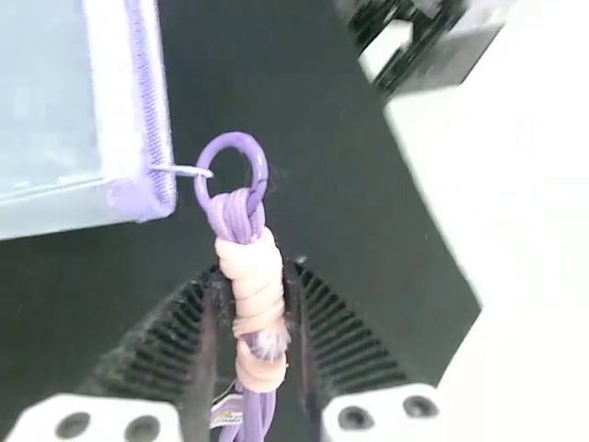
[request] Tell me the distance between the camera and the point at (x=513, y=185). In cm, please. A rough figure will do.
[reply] About 71 cm
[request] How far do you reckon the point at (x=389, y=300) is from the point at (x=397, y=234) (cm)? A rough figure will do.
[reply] About 7 cm
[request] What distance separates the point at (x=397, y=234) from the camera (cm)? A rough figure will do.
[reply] About 42 cm
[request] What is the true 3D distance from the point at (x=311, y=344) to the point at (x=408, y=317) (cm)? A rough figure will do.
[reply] About 38 cm
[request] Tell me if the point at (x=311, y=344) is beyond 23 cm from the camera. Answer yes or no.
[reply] No
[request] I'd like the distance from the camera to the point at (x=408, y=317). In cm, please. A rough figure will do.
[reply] About 45 cm
